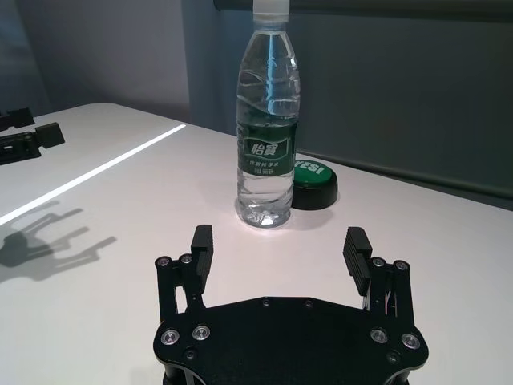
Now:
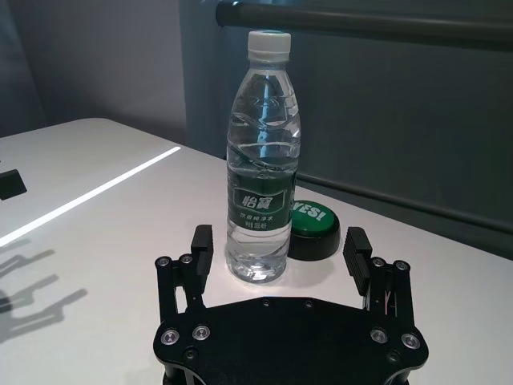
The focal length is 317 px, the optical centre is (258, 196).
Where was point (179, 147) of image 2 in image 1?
[184, 125]
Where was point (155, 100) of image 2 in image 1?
[158, 83]
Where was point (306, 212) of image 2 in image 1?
[306, 167]
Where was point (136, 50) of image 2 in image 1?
[139, 34]
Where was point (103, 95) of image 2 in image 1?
[107, 81]
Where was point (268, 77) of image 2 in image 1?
[271, 37]
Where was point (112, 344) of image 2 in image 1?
[144, 275]
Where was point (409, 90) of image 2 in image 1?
[399, 67]
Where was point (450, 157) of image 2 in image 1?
[440, 131]
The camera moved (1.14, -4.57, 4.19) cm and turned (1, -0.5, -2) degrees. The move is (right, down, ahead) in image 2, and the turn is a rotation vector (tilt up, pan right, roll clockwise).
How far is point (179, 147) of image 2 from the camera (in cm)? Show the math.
In image 1: (184, 125)
Lens distortion: small
Corrected for the turn = (184, 125) rotated by (-1, 0.5, 2) degrees = (190, 128)
Shift in y = 128 - 147 = -19 px
Pixels from centre = 128 - 196 = -68 px
Depth = (focal length * move down - pixels from centre * move ahead) / shift = (317 * (-4.57) - (-68) * 4.19) / (-19) = (-1448.69 - (-284.92)) / (-19) = -1163.77 / (-19) = 61.3 cm
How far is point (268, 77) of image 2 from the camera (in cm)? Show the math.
In image 1: (271, 37)
Lens distortion: small
Corrected for the turn = (271, 37) rotated by (-1, 0.5, 2) degrees = (279, 44)
Shift in y = 44 - 77 = -33 px
Pixels from centre = 44 - 196 = -152 px
Depth = (focal length * move down - pixels from centre * move ahead) / shift = (317 * (-4.57) - (-152) * 4.19) / (-33) = (-1448.69 - (-636.88)) / (-33) = -811.81 / (-33) = 24.6 cm
